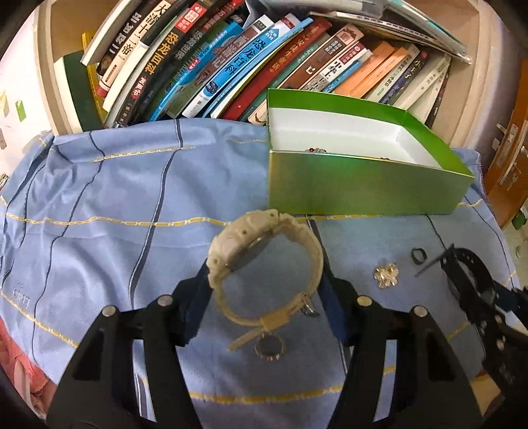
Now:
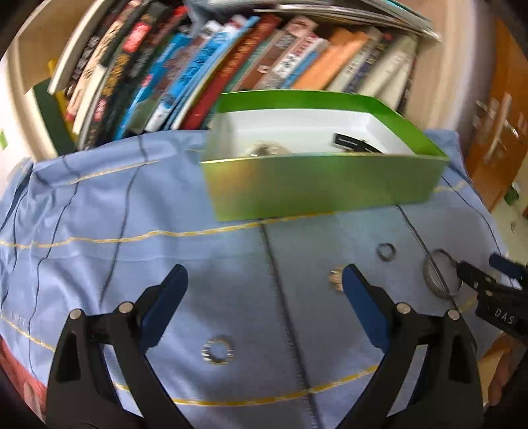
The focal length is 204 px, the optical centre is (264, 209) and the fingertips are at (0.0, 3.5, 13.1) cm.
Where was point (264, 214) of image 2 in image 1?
[313, 211]
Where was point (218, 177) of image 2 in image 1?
[280, 168]
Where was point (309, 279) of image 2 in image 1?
[353, 275]
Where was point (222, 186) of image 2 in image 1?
[281, 178]
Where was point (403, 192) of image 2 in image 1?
[431, 203]
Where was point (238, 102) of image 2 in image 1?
[286, 99]
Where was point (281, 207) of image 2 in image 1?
[328, 205]
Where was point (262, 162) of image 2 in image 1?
[319, 159]
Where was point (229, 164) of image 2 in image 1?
[292, 156]
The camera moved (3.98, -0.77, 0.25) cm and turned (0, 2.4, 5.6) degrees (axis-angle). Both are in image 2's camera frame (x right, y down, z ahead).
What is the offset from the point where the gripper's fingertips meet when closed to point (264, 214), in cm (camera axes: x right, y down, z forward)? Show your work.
In image 1: (313, 211)
Lens distortion: small
Without the rotation = (313, 211) rotated by (0, -2.4, -5.6) degrees = (304, 207)
Disparity in x = 304 − 264 = 40 px
Pixels from centre = 304 − 264 = 40 px
Depth = (focal length × move right − pixels from centre × move ahead) / disparity = (204 × 3.98 − 40 × 0.25) / 40 = (811.92 − 10) / 40 = 801.92 / 40 = 20.0 cm
Right of the camera = (x − centre x) × depth / focal length = (264 − 264) × 20.0 / 204 = 0.0 cm
Down from the camera = (y − centre y) × depth / focal length = (214 − 209) × 20.0 / 204 = 0.5 cm
From the fingertips = (right, down, depth) − fingertips = (0.0, 0.5, 20.0) − (0.0, 3.5, 13.1) = (0.0, -3.0, 6.9) cm
If I closed now, would that point be between the fingertips? no
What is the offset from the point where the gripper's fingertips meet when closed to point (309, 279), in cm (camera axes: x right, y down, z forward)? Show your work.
In image 1: (353, 275)
Lens distortion: too large to triangulate
Depth by eye ≈ 15.7 cm
Right of the camera ≈ 3.7 cm
Down from the camera ≈ 5.7 cm
From the fingertips = (right, down, depth) − fingertips = (3.7, 5.7, 15.7) − (0.0, 3.5, 13.1) = (3.7, 2.2, 2.6) cm
If I closed now, would that point be between the fingertips? no
